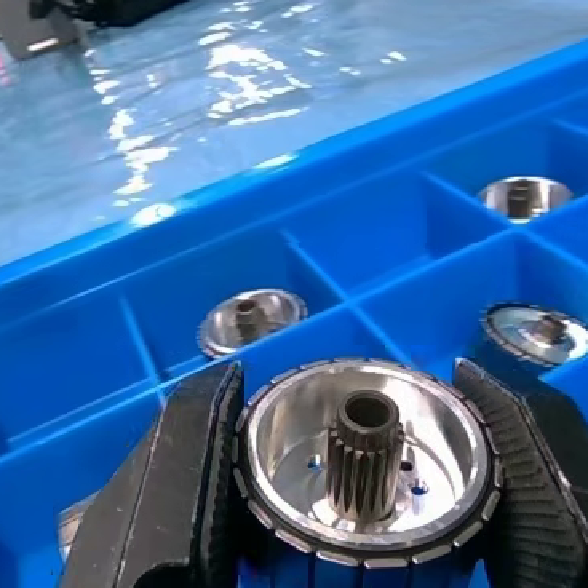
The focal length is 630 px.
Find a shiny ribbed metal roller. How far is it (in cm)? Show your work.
Location: (363, 480)
Endpoints: (246, 504), (497, 504)
Span in pixels = 497 - 246 = 251 px
Actual span ≈ 3.0 cm
Distance = focal length * actual span / span in pixels = 630 * 3.0 / 251 = 7.5 cm
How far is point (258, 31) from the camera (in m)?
0.58
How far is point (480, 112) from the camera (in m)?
0.22
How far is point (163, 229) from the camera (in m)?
0.19
